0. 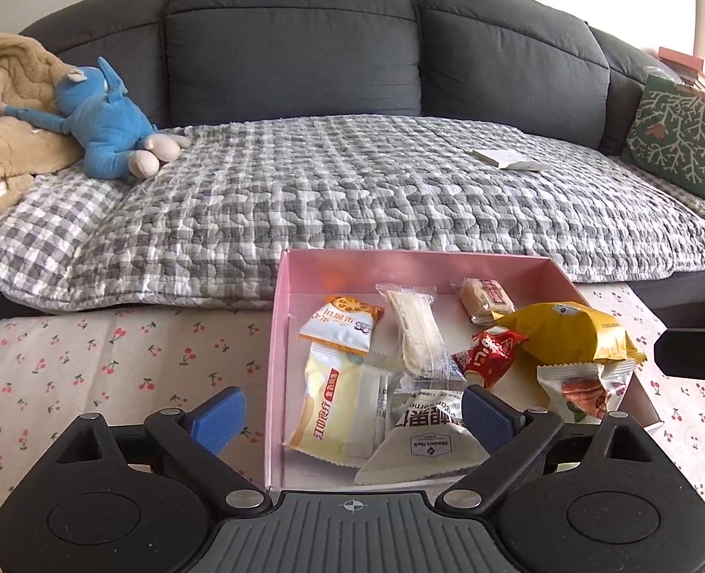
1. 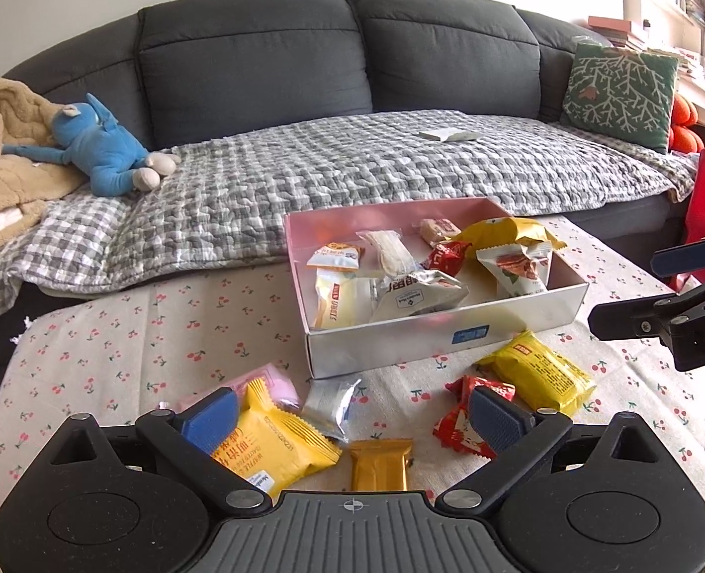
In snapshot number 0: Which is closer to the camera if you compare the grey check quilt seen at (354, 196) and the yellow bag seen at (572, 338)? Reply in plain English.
The closer one is the yellow bag.

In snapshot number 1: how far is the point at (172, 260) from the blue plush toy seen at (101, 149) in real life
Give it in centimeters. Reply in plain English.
roughly 39.2 cm

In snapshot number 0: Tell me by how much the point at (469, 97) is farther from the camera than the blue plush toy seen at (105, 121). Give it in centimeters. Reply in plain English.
Looks like 28.6 cm.

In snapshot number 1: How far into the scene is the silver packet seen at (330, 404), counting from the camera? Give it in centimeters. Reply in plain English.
About 24.1 cm from the camera.

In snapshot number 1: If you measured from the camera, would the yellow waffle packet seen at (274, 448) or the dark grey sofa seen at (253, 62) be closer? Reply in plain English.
It's the yellow waffle packet.

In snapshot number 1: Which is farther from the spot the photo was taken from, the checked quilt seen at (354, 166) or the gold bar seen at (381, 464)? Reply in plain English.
That's the checked quilt.

